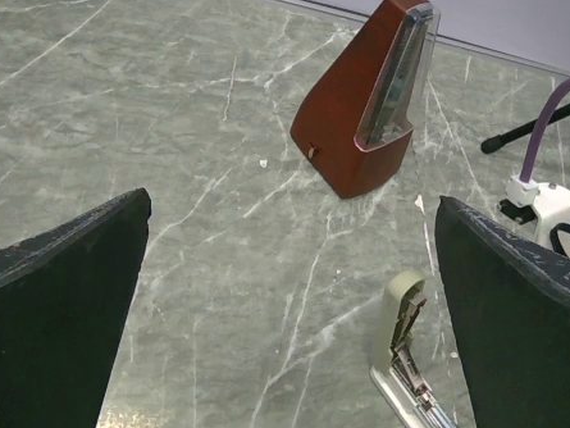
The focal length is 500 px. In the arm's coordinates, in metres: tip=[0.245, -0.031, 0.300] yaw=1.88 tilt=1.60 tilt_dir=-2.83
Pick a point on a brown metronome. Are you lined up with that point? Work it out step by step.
Brown metronome: at (351, 128)
Spot straight below the gripper: (179, 421)
Gap right in the picture ≈ 0.109 m
Gap up in the picture ≈ 0.243 m
Picture right, in the arm's axes = (cos(yaw), sin(yaw)) = (cos(1.88), sin(1.88)) = (-0.304, 0.953)
Picture up, in the arm's axes = (-sin(yaw), cos(yaw)) = (-0.953, -0.304)
Move = gap right · picture right + gap up · picture up = 0.109 · (-0.304, 0.953) + 0.243 · (-0.953, -0.304) = (-0.265, 0.030) m
New position = tip + move = (0.245, -0.031) + (-0.265, 0.030) = (-0.020, -0.001) m
Length of the move = √((-0.265)² + 0.030²) = 0.267 m
Lined up (within 0.02 m)? 0.267 ≥ 0.02, so no
